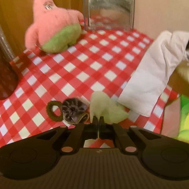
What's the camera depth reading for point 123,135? around 79 millimeters
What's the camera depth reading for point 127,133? around 82 millimeters
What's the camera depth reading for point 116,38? around 375 millimeters
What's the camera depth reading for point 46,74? around 288 millimeters
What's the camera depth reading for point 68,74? around 290 millimeters
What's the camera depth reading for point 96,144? around 215 millimeters
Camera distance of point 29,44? around 243 millimeters
